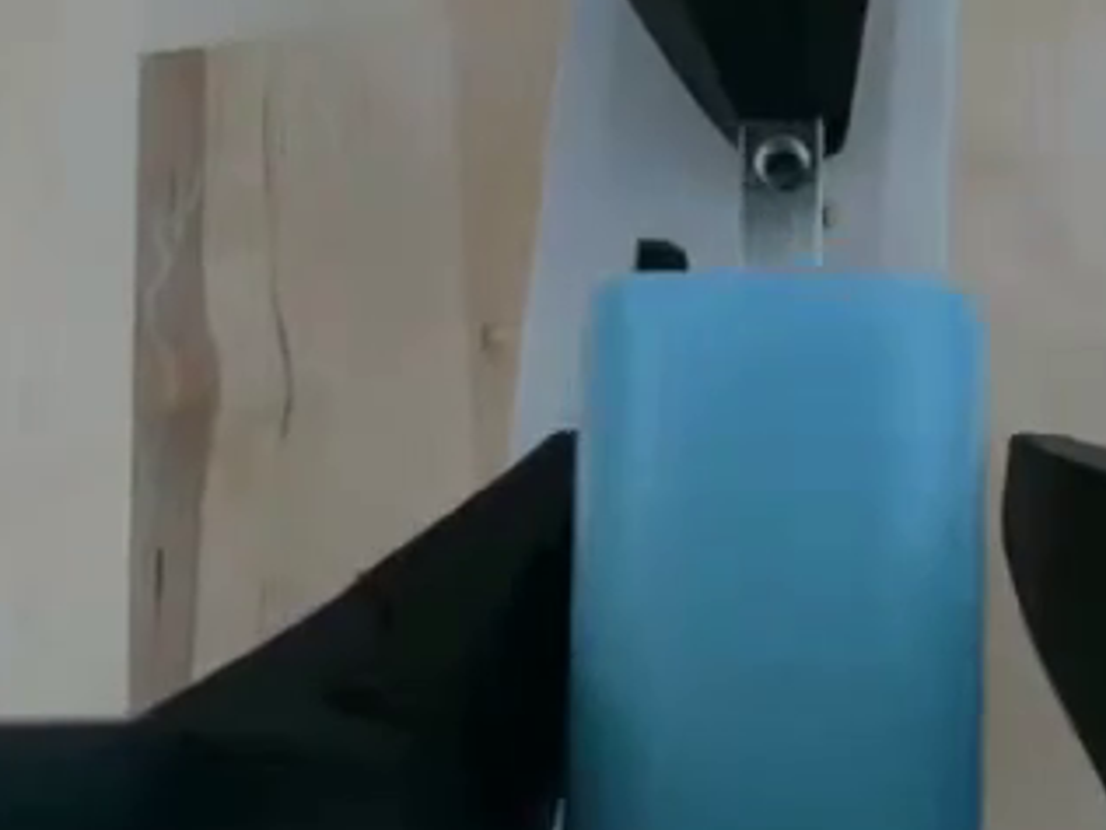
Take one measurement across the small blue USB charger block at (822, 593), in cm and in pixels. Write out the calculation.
True size: about 2.8 cm
Opposite edges: (575, 590), (981, 595)
Apparent size = sqrt((981 - 575)^2 + (595 - 590)^2) = 406 px
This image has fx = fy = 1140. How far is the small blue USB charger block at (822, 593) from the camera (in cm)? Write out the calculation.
Depth = focal length * true size / apparent size = 1140 * 2.8 / 406 = 7.9 cm
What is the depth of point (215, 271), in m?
0.14
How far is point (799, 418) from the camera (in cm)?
7.9
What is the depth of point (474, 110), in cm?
14.2
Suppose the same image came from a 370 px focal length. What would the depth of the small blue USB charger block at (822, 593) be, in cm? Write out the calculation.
Depth = focal length * true size / apparent size = 370 * 2.8 / 406 = 2.6 cm
